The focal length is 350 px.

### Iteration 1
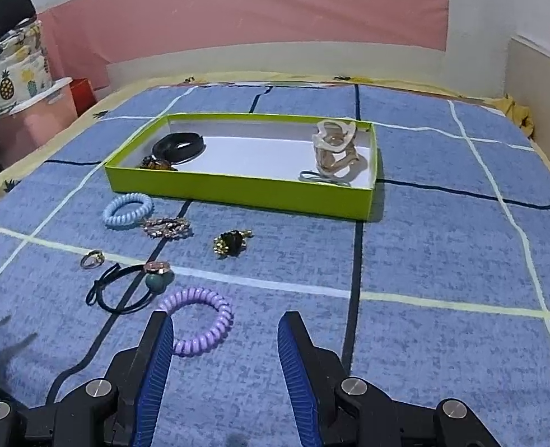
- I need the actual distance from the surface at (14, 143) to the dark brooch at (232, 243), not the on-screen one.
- 1520 mm
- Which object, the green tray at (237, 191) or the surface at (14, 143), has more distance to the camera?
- the surface at (14, 143)
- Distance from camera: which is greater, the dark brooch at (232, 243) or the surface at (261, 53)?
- the surface at (261, 53)

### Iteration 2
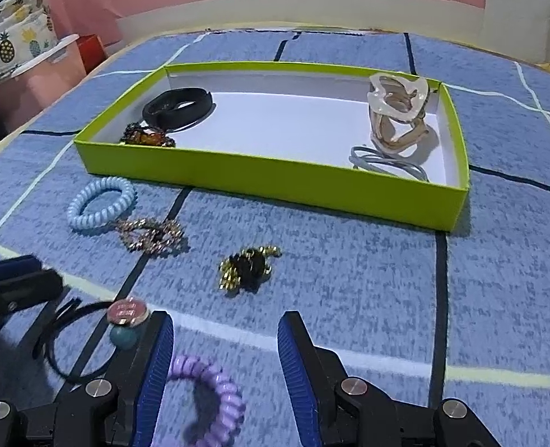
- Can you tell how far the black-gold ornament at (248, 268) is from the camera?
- 166 mm
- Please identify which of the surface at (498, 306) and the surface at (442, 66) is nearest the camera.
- the surface at (498, 306)
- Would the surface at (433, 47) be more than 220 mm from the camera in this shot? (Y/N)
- Y
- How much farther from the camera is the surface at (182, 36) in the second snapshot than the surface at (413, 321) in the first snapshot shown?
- 300 mm

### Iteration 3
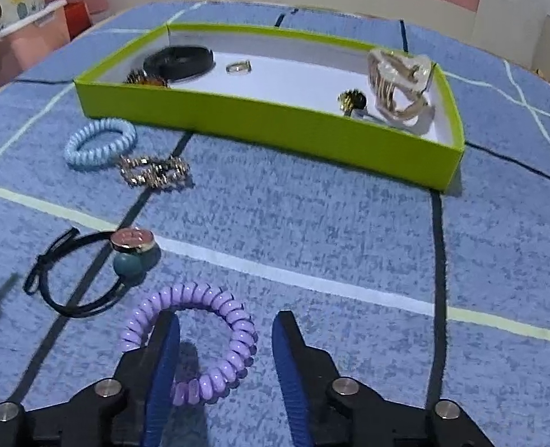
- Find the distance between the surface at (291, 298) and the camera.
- 146 mm
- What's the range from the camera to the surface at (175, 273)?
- 150 mm

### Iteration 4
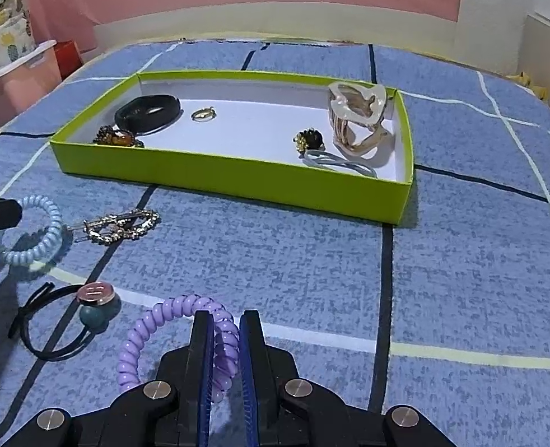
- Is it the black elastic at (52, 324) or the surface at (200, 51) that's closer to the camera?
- the black elastic at (52, 324)
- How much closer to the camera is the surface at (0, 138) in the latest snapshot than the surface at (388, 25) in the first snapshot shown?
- 911 mm
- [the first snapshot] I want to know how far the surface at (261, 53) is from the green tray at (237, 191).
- 1370 mm

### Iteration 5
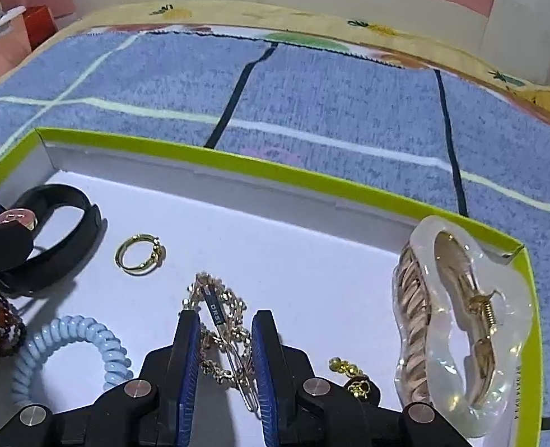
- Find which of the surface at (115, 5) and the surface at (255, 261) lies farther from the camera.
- the surface at (115, 5)
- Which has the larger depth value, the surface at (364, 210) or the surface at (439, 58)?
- the surface at (439, 58)
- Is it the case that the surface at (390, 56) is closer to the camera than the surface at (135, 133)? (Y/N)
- N
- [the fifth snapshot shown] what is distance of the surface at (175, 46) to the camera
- 299 mm
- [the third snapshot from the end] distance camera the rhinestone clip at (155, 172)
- 192 mm

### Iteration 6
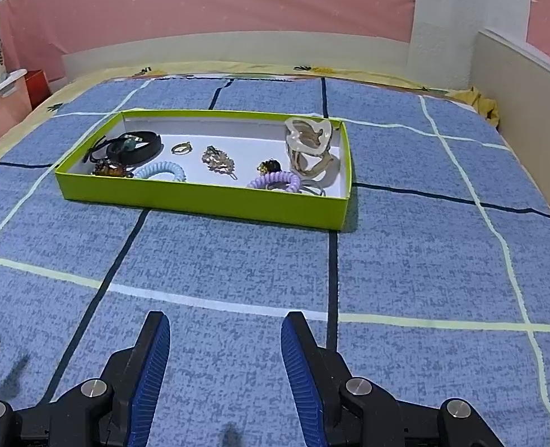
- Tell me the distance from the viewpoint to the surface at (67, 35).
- 1370 mm
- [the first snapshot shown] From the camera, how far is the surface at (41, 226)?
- 312 mm
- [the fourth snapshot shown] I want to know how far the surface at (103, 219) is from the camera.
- 211 mm
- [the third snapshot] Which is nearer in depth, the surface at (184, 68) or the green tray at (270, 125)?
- the green tray at (270, 125)
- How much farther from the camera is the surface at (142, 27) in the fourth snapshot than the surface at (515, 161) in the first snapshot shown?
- 1019 mm
